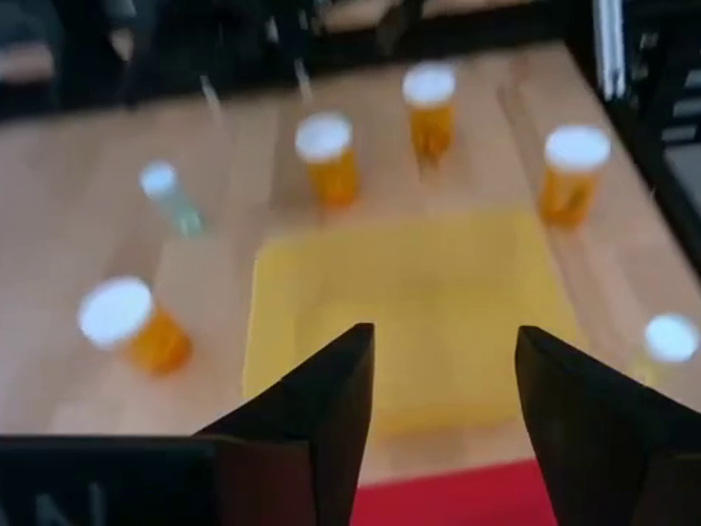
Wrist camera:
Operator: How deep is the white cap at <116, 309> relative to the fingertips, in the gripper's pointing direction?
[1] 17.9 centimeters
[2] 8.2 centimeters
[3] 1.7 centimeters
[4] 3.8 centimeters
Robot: 1
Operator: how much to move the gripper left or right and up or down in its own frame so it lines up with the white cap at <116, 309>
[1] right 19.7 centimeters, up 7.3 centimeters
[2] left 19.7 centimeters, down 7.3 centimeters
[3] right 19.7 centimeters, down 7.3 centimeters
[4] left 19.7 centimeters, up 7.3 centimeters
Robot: 2
